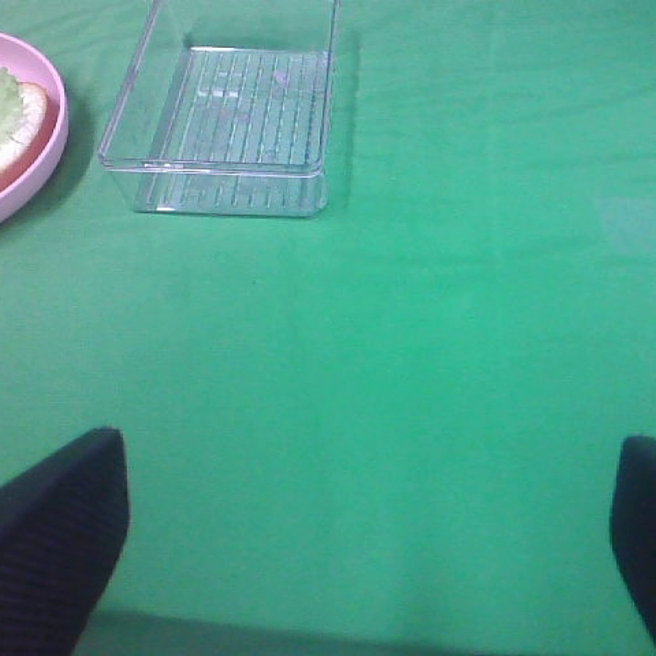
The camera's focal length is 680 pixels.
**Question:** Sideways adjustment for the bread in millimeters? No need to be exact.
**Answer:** left by 216 mm

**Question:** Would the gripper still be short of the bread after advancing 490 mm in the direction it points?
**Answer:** no

